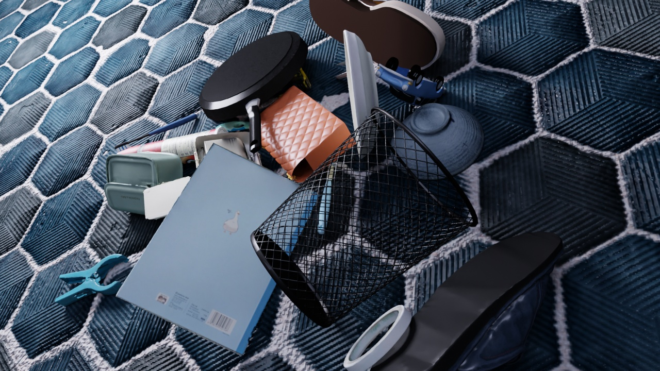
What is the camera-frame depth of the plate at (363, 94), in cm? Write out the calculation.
Edge pixels: (347, 30), (364, 157)
Physical size across the view ≈ 18.4 cm
Size in the image = √((364 − 347)² + (157 − 30)²) = 128 px
Focal length ≈ 470 px
Distance from the camera = focal length × physical size / size in the image = 470 × 18.4 / 128 = 67.6 cm
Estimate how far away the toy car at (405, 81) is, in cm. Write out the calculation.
Edge pixels: (377, 66), (440, 97)
Physical size across the view ≈ 10.3 cm
Size in the image = √((440 − 377)² + (97 − 66)²) = 70 px
Distance from the camera = focal length × physical size / size in the image = 470 × 10.3 / 70 = 69.2 cm
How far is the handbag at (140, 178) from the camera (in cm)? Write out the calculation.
Edge pixels: (106, 176), (182, 176)
Physical size across the view ≈ 12.9 cm
Size in the image = 182 − 106 = 76 px
Distance from the camera = focal length × physical size / size in the image = 470 × 12.9 / 76 = 79.8 cm
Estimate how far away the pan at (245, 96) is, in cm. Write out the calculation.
Edge pixels: (294, 31), (219, 122)
Physical size across the view ≈ 20.1 cm
Size in the image = √((294 − 219)² + (122 − 31)²) = 118 px
Distance from the camera = focal length × physical size / size in the image = 470 × 20.1 / 118 = 80.1 cm
